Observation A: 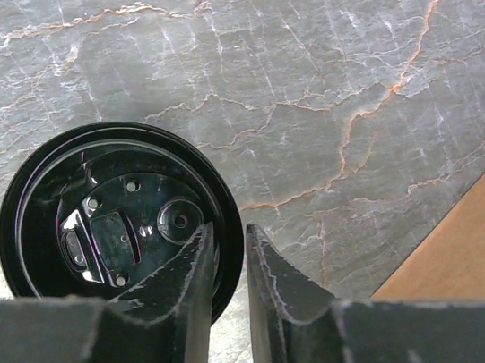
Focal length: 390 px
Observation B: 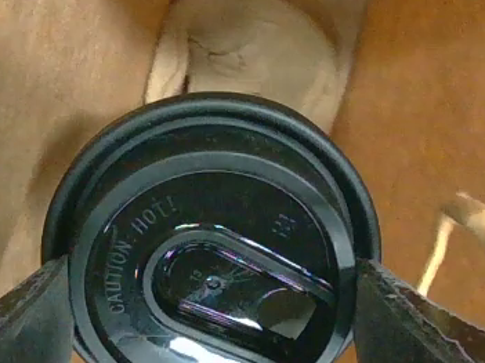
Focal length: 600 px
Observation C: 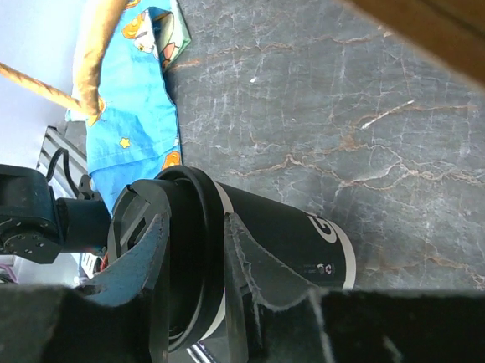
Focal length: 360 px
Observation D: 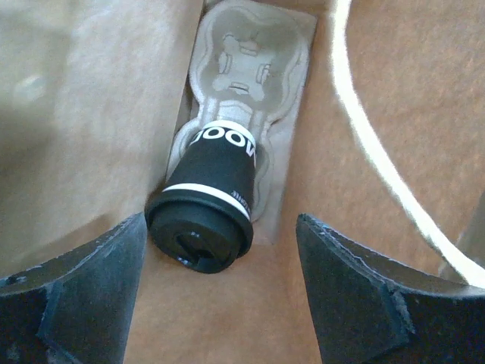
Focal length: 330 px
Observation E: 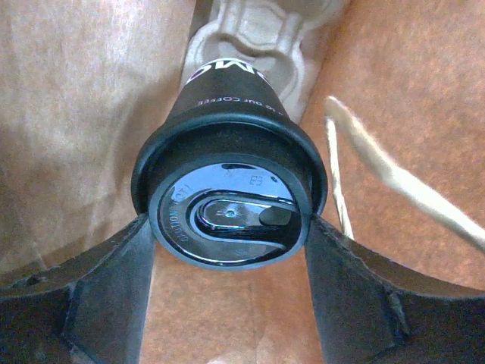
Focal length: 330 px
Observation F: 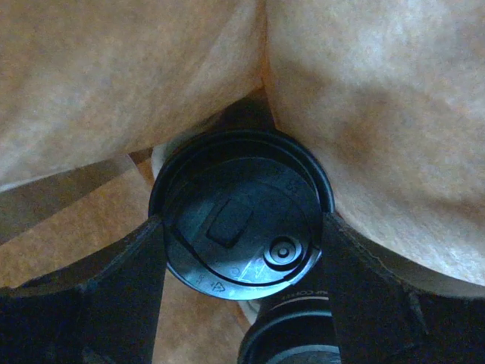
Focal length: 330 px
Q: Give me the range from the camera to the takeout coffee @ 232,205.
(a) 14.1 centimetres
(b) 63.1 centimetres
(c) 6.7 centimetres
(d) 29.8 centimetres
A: (a)
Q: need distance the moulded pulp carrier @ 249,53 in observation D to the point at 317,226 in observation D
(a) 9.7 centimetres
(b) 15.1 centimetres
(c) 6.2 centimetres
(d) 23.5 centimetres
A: (d)
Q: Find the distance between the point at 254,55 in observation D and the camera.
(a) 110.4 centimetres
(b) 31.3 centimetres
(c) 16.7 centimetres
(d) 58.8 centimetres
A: (b)
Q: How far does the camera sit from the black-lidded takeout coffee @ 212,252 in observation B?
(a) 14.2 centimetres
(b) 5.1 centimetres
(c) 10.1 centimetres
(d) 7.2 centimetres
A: (a)
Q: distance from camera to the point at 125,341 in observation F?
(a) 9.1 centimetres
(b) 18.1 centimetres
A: (a)
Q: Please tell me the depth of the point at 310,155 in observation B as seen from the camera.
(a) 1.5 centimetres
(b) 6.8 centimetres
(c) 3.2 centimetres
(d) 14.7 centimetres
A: (d)
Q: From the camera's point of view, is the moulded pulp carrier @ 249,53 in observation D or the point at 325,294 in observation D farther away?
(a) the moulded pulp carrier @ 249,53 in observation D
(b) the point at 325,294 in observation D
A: (a)
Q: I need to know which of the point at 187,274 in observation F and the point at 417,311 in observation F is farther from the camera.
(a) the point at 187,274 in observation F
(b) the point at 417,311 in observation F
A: (a)
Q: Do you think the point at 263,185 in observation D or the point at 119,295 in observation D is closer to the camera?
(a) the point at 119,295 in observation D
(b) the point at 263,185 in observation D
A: (a)
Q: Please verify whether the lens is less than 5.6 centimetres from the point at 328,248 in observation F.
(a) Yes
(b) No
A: (b)
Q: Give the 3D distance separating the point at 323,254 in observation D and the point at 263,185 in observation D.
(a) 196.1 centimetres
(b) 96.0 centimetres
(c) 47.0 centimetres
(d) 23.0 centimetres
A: (d)
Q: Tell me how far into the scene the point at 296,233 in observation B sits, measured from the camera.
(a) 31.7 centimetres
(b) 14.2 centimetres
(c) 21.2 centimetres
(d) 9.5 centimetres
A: (b)
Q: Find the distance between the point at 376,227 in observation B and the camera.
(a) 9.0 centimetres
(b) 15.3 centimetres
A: (b)
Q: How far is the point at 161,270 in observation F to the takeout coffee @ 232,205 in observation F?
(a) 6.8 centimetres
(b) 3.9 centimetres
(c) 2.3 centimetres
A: (b)
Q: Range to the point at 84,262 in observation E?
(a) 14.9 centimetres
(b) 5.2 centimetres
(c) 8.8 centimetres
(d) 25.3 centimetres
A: (c)
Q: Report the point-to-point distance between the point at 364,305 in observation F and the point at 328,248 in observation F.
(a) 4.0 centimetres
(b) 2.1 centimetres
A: (a)
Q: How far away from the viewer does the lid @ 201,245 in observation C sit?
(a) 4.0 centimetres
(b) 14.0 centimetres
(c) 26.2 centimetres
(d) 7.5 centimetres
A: (b)
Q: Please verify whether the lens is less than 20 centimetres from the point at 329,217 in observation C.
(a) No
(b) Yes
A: (a)
